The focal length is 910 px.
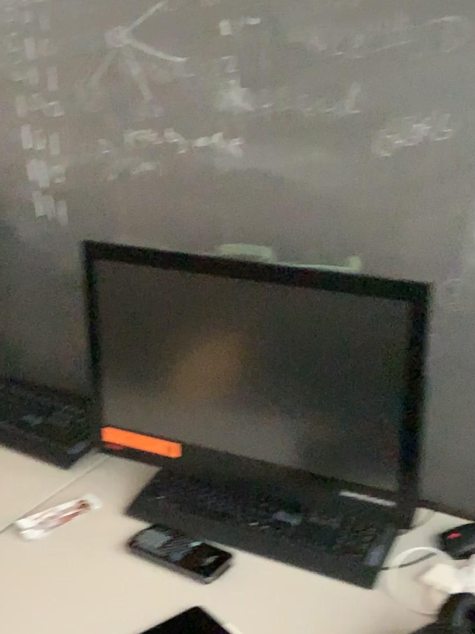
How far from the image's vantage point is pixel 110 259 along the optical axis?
1.55 m

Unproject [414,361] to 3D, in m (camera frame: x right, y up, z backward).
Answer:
(0.26, -0.07, -1.34)

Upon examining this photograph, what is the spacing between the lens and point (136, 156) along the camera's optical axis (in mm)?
1689

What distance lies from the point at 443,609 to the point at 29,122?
120 cm

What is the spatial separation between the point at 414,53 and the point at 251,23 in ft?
0.93

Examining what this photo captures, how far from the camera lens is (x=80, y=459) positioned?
1720 millimetres

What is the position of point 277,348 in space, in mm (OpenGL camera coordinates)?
(61, -49, -1397)

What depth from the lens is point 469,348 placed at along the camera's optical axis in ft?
4.81

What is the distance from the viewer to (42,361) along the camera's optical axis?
1990 millimetres

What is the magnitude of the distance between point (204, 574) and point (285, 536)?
0.50ft

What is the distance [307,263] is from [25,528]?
25.5 inches

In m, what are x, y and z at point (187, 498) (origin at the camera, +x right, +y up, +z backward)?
(-0.09, -0.31, -1.55)

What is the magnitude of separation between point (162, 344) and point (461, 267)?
19.4 inches

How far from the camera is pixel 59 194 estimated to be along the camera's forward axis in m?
1.82

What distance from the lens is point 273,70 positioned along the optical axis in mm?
1490

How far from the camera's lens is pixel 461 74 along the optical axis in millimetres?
1336

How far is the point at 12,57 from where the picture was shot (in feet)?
5.81
